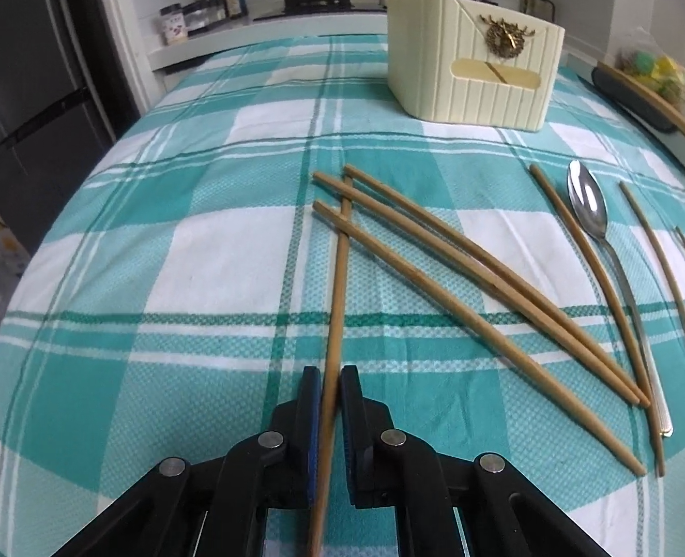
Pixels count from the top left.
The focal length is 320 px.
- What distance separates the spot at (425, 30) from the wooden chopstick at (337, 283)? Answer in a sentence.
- The spot at (425, 30) and the wooden chopstick at (337, 283) are 22.6 cm apart.
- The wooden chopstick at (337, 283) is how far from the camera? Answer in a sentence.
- The distance between the lens and the wooden chopstick at (337, 283) is 15.7 cm.
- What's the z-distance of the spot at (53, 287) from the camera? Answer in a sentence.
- The range from the camera to the spot at (53, 287) is 16.5 cm.
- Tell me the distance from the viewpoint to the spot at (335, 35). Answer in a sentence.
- Looking through the camera, the spot at (335, 35) is about 55.4 cm away.
